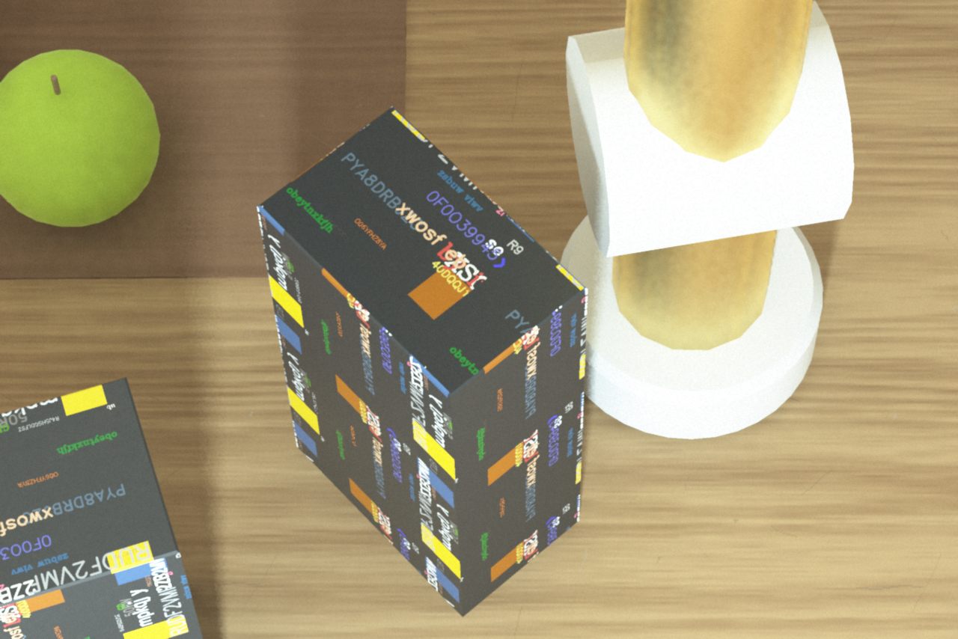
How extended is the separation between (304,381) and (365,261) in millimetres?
110

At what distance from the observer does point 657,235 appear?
36.37 inches

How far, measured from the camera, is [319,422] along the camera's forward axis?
99.5 centimetres

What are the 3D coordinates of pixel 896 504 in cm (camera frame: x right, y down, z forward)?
(15.9, 7.0, 102.8)

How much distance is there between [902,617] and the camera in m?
1.005

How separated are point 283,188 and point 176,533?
0.189 meters

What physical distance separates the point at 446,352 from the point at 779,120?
14.1 centimetres

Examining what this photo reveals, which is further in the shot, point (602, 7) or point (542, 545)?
point (602, 7)

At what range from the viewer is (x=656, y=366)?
3.344ft

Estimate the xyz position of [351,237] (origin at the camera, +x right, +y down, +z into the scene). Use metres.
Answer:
(-0.042, -0.027, 0.884)

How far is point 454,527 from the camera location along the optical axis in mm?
941

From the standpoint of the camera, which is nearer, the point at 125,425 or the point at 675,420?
the point at 125,425

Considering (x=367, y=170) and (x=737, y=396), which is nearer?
(x=367, y=170)

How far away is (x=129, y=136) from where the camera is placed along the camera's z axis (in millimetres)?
1052

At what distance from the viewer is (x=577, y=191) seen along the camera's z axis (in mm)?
1099

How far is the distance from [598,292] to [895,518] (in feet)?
0.464

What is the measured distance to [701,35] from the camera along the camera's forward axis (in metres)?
0.846

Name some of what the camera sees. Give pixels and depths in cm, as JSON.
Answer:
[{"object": "box", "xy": [429, 357], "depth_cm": 86.1}]
